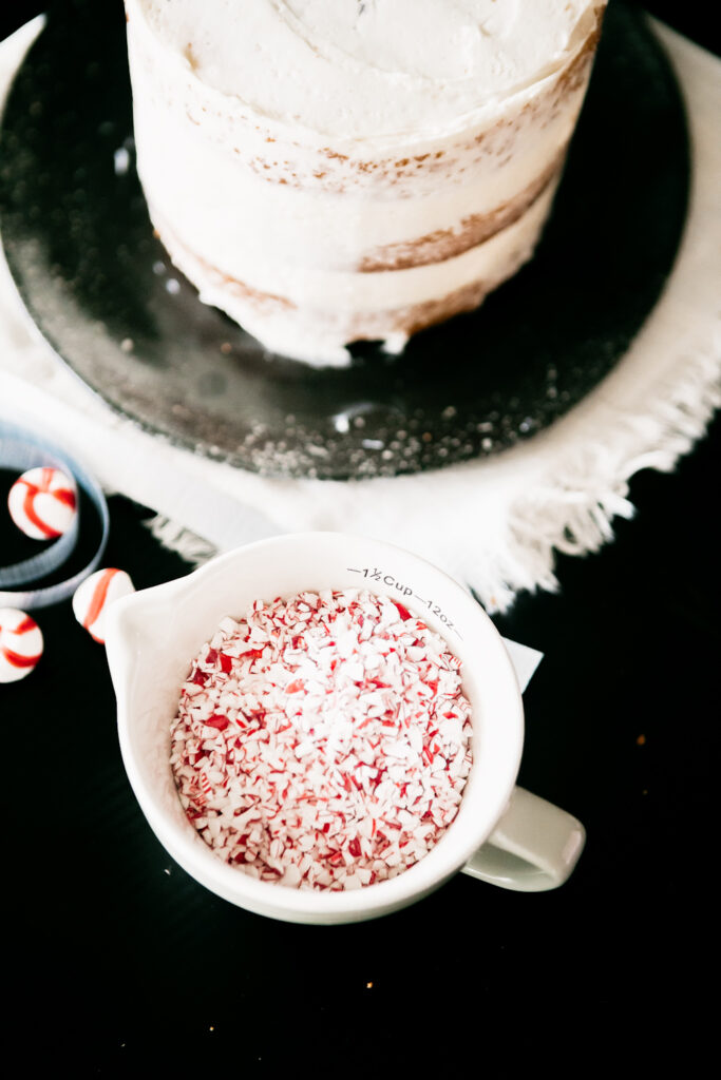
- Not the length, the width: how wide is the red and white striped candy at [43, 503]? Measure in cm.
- roughly 2.4 centimeters
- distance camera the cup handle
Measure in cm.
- roughly 41.7 centimeters
